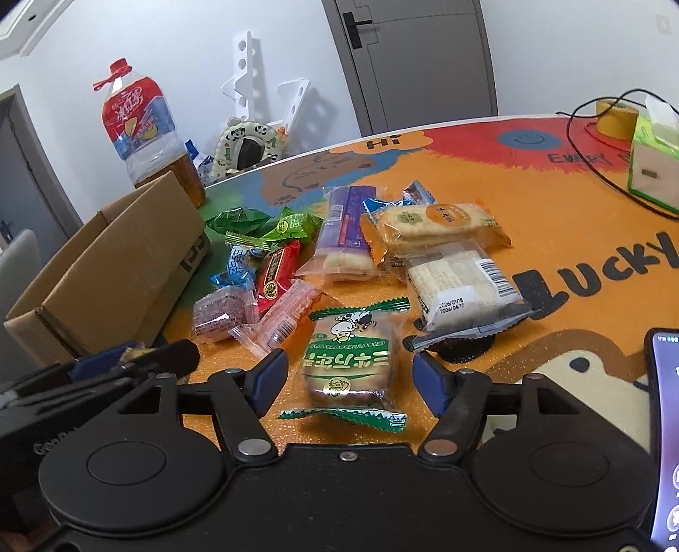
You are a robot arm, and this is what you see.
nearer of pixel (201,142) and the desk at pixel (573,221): The desk at pixel (573,221)
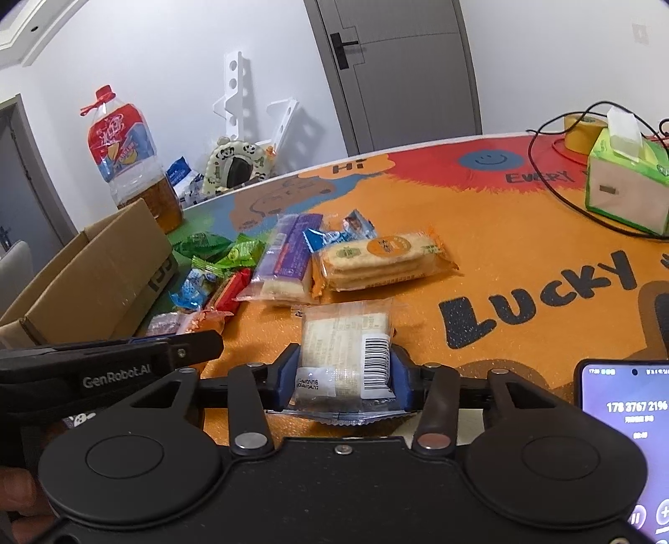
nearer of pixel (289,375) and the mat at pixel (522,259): Pixel (289,375)
